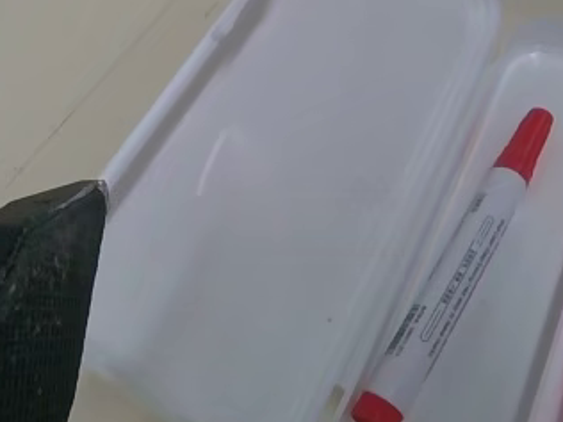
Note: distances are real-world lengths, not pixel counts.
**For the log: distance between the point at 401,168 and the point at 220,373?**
9.5 centimetres

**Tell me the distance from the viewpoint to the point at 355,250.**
22.3 centimetres

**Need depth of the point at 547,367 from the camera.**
21.0 centimetres

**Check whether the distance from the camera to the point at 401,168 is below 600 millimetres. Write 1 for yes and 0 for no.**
1

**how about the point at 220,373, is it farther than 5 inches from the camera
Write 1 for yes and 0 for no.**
1

